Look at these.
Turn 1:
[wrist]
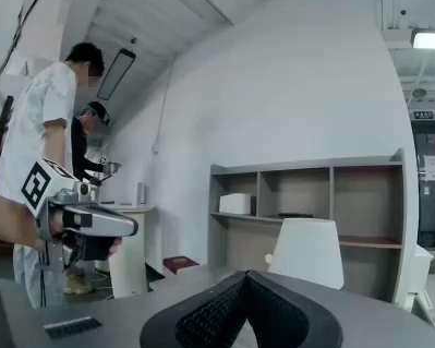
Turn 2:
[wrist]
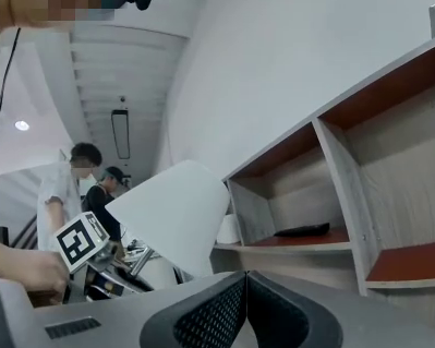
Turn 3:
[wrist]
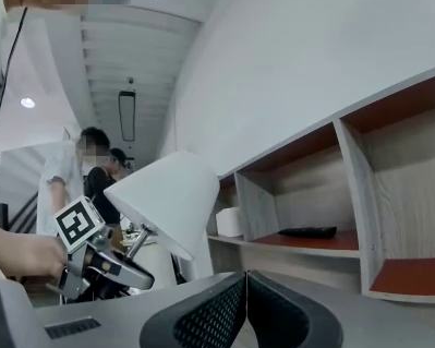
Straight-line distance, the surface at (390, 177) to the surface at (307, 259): 0.316 m.
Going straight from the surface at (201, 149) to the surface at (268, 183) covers 0.748 m.
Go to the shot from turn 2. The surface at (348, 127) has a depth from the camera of 0.286 m.
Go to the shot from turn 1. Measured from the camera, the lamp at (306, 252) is 0.338 m away.
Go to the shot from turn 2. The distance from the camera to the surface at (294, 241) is 0.323 m.
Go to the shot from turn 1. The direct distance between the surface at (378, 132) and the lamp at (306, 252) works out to 0.643 m.
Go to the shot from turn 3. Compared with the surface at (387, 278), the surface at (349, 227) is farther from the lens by 0.140 m.
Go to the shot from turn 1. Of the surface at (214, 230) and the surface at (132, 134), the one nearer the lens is the surface at (214, 230).
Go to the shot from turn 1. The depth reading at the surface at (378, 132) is 0.504 m.
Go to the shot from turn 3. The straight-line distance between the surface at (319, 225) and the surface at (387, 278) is 0.218 m.
